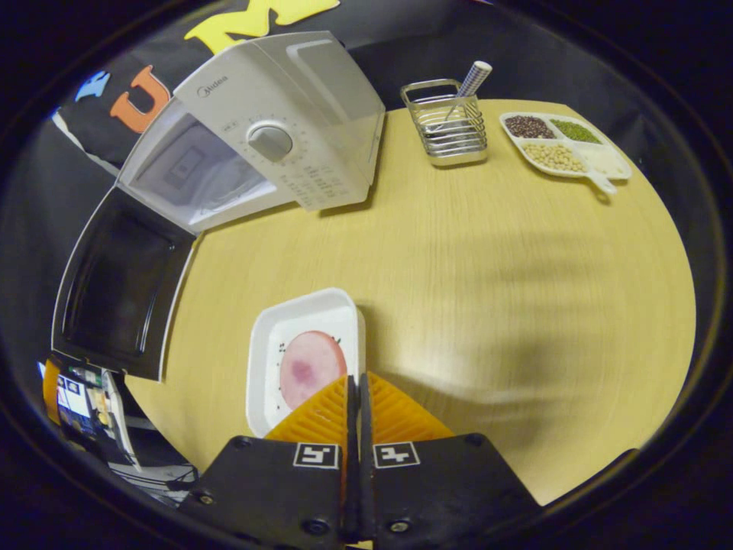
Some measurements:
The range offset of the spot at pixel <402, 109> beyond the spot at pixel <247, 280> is 0.051 metres.
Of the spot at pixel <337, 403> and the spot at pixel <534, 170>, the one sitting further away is the spot at pixel <534, 170>.
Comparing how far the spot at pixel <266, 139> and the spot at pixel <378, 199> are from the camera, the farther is the spot at pixel <378, 199>.
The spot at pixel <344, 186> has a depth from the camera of 0.231 metres.
